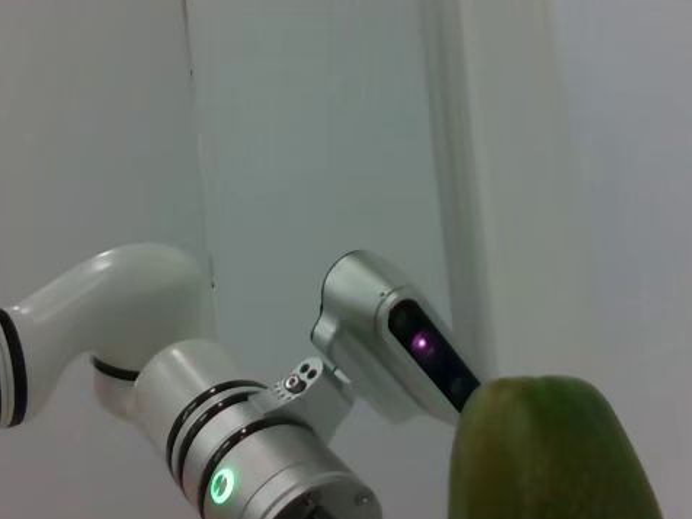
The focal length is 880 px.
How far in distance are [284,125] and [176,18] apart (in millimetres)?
224

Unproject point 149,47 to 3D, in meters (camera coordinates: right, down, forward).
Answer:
(-0.287, -0.309, 1.285)

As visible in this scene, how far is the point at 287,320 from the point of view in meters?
1.26

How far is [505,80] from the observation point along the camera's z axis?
1.07 metres

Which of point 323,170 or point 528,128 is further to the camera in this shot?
point 323,170

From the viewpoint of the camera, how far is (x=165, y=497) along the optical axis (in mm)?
1245

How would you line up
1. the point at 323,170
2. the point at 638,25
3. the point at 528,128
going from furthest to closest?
the point at 323,170 > the point at 528,128 > the point at 638,25

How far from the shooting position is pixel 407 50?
1.28 meters

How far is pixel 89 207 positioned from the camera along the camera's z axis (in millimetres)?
1275

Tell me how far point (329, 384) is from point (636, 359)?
45.6 centimetres

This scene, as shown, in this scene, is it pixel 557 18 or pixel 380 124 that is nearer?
pixel 557 18

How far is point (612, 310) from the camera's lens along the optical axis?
2.809 ft

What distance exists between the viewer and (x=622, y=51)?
2.553 feet

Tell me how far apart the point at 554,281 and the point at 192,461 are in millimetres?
643

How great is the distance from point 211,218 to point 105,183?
0.16m

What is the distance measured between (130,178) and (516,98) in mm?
572

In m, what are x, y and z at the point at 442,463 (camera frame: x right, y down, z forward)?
(0.136, 0.287, 1.244)

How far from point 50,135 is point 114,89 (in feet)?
0.37

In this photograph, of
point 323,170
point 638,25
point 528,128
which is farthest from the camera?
point 323,170

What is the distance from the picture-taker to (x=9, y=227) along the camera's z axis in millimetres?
1271

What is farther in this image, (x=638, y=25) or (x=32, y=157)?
(x=32, y=157)

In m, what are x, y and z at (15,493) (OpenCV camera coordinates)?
(-0.459, 0.325, 1.234)

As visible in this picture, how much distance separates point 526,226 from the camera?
3.448 feet
